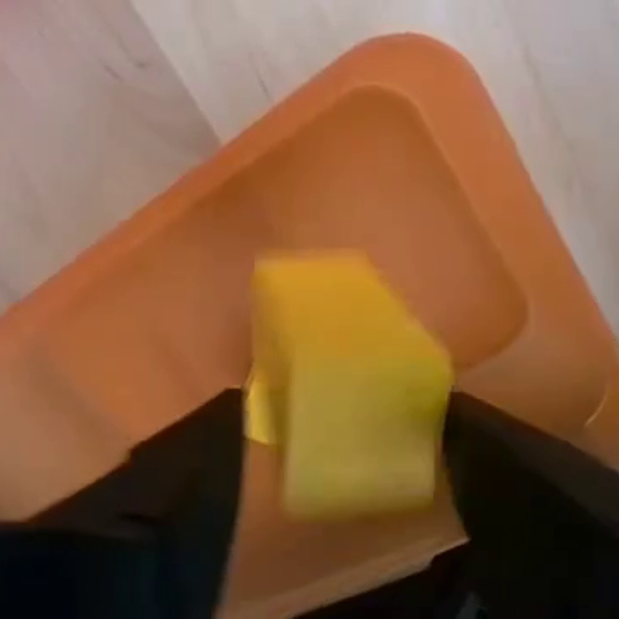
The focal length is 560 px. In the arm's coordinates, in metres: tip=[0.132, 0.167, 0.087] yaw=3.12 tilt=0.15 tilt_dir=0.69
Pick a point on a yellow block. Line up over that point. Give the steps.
Yellow block: at (346, 387)
Where the gripper would land: (352, 408)
Offset right in the image ≈ -0.001 m
Offset up in the image ≈ 0.010 m
Image right, in the arm's axes = (cos(yaw), sin(yaw)) = (cos(3.12), sin(3.12)) = (-1.000, 0.022)
Image up, in the arm's axes = (-sin(yaw), cos(yaw)) = (-0.022, -1.000)
Move = offset right × image right + offset up × image up = -0.001 × (-1.000, 0.022) + 0.010 × (-0.022, -1.000) = (0.001, -0.010) m
Target = tip + move = (0.132, 0.167) + (0.001, -0.010) = (0.133, 0.157) m
Length of the move = √(0.001² + (-0.010)²) = 0.010 m
Lined up already (within 0.02 m)? 0.010 < 0.02, so yes
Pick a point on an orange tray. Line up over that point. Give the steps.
Orange tray: at (90, 396)
Where the gripper would land: (352, 408)
Offset right in the image ≈ -0.109 m
Offset up in the image ≈ -0.068 m (as if seen from straight overhead; perspective puts the point's pixel above the landing spot)
Image right, in the arm's axes = (cos(yaw), sin(yaw)) = (cos(3.12), sin(3.12)) = (-1.000, 0.022)
Image up, in the arm's axes = (-sin(yaw), cos(yaw)) = (-0.022, -1.000)
Move = offset right × image right + offset up × image up = -0.109 × (-1.000, 0.022) + (-0.068) × (-0.022, -1.000) = (0.110, 0.066) m
Target = tip + move = (0.132, 0.167) + (0.110, 0.066) = (0.242, 0.233) m
Length of the move = √(0.110² + 0.066²) = 0.128 m
Lined up already (within 0.02 m)? 0.128 ≥ 0.02, so no
